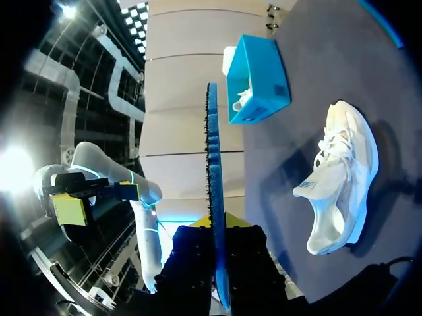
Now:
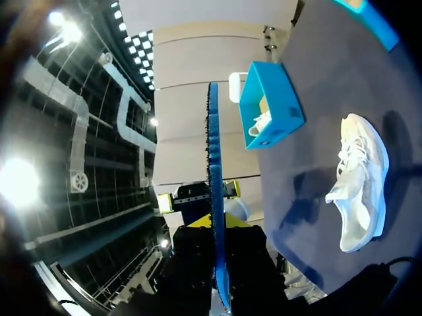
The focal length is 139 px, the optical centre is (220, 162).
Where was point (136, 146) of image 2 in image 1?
[127, 116]
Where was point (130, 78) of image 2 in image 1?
[124, 49]
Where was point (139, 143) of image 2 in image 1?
[130, 114]
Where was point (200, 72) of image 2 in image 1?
[194, 43]
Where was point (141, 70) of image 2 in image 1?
[136, 40]
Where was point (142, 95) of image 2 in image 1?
[135, 65]
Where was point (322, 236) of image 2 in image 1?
[297, 225]
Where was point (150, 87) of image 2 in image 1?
[144, 57]
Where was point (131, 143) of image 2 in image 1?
[122, 113]
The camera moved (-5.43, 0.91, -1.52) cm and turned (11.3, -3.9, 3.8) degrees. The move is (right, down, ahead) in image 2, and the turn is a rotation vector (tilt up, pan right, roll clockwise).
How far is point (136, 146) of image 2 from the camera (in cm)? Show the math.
Match in image 1: (127, 116)
Lens distortion: too large to triangulate
Estimated depth ~ 560.0 cm
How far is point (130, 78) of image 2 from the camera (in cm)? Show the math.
Match in image 1: (124, 49)
Lens distortion: too large to triangulate
Estimated depth ~ 444.4 cm
